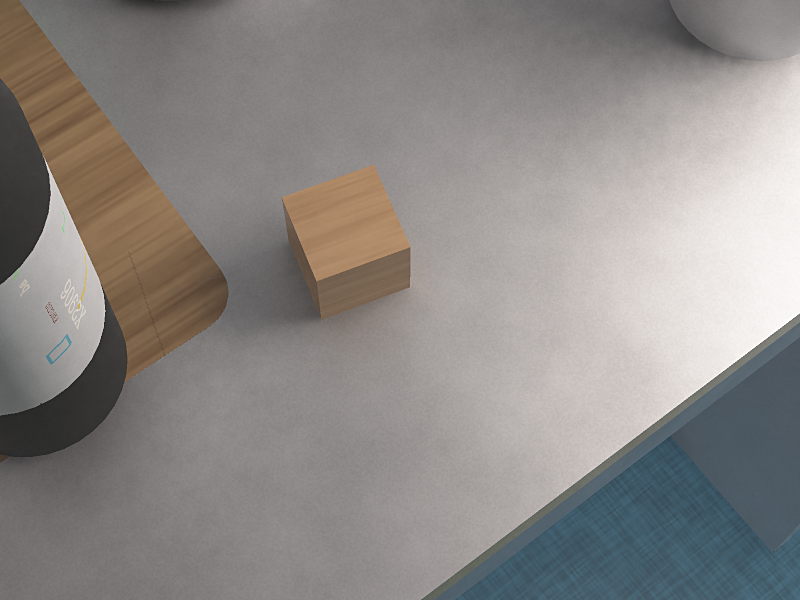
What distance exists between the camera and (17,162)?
1.148ft

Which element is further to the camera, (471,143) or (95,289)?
(471,143)

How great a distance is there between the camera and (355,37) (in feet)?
1.738

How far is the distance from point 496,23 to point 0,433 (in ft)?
0.721

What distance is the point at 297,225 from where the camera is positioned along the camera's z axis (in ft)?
1.533

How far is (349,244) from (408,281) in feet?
0.103

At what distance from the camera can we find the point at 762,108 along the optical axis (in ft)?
1.701

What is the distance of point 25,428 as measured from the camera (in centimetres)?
44.6

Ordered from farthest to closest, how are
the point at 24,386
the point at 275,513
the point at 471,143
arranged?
the point at 471,143
the point at 275,513
the point at 24,386

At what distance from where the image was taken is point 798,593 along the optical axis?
1.354 meters

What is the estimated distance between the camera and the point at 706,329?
48.7cm

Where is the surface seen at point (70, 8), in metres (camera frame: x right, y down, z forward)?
(-0.116, -0.102, 0.535)

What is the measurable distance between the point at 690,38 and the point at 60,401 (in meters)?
0.249

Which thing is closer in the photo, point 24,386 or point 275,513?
point 24,386

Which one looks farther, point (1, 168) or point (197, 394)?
point (197, 394)

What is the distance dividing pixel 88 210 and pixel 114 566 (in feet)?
0.394

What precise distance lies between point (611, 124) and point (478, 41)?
0.055 m

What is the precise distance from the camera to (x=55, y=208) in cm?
38.2

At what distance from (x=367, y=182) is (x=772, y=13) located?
0.142 meters

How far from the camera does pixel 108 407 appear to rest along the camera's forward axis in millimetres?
472

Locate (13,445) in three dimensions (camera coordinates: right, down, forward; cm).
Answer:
(-11.6, 4.4, 45.9)

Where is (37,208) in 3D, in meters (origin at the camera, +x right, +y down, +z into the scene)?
(-0.087, -0.022, 0.366)

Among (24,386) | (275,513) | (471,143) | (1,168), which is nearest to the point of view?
(1,168)
